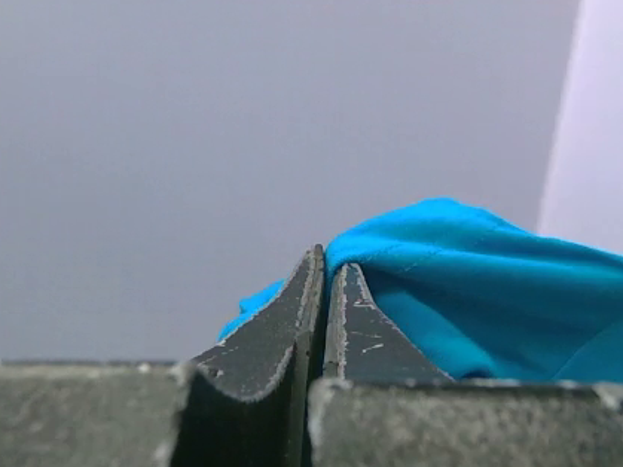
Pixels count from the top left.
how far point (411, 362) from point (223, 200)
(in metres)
approx 0.727 m
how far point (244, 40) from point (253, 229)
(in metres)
approx 0.256 m
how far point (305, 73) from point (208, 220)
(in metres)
approx 0.240 m
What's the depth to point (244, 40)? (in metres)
0.747 m or so.
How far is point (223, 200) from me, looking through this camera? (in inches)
Maybe 31.3 in.
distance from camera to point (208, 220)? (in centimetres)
It's about 79.4 cm away.
